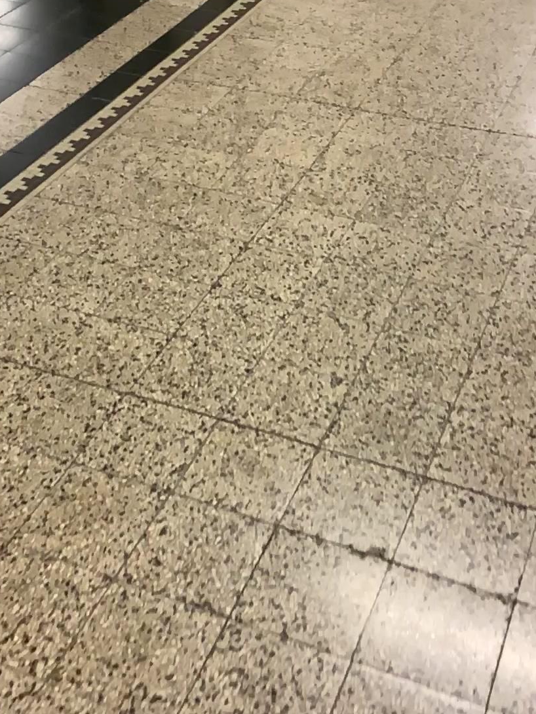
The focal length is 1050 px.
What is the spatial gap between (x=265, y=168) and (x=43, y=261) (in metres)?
0.69

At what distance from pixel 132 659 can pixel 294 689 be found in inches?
9.7

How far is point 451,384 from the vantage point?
81.9 inches

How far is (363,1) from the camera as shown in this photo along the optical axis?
3824mm

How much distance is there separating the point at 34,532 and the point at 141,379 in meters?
0.43

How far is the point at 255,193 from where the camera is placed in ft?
8.84

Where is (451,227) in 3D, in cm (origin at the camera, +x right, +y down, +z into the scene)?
(45, -32, 255)

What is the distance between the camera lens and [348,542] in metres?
1.76

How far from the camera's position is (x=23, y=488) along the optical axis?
187 cm

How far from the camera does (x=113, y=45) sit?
348 centimetres

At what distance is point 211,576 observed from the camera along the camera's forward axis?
171 centimetres

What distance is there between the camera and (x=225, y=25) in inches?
143

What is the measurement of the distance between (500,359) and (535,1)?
219 centimetres

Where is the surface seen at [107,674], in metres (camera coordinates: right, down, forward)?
(-0.24, 0.47, 1.57)

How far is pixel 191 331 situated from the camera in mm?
2229

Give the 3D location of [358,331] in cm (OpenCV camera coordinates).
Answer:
(19, -6, 222)

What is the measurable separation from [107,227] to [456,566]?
1.28 m
